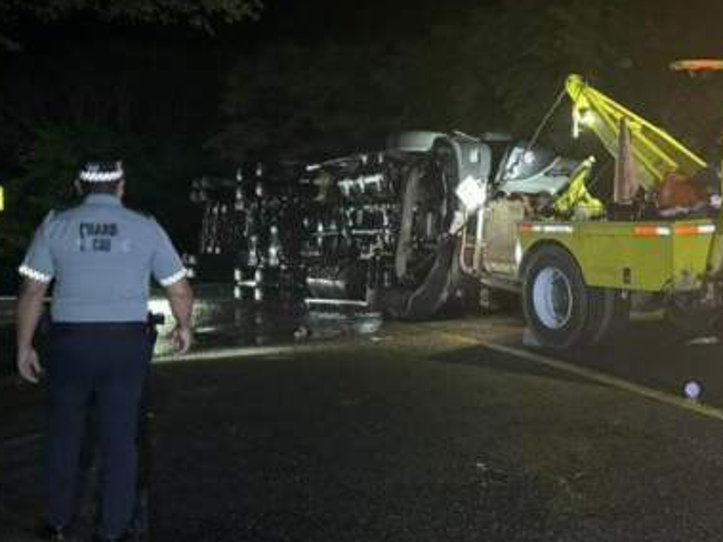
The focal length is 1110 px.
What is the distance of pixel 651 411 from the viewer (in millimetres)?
7285

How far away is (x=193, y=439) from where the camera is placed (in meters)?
7.39

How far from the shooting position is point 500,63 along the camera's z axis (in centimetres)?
2252

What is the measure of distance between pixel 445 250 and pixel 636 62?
694 centimetres

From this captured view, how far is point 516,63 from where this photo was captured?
21.8 metres

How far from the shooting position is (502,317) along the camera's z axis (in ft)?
47.7

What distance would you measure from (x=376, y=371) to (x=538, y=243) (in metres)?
2.44

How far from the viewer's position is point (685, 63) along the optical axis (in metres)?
9.44

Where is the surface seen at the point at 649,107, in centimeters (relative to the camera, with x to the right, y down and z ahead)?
(501, -284, 1909)

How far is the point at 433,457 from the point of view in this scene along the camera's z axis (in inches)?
252

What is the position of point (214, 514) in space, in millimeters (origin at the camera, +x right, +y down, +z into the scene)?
(-715, 1193, 5536)

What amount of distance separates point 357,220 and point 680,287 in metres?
9.36

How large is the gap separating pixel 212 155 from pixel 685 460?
3829 centimetres

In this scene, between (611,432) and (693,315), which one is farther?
(693,315)

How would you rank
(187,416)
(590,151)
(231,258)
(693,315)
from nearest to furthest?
(187,416) < (693,315) < (590,151) < (231,258)

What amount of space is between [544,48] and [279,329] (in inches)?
346

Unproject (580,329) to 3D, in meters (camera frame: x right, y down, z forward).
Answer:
(2.10, 0.56, 10.51)

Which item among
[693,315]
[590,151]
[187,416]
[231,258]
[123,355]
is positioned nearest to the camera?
[123,355]

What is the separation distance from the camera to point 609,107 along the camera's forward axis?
11.5 metres

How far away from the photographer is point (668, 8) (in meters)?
19.2

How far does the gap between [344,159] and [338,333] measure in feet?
17.6

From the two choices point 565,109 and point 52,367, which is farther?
point 565,109
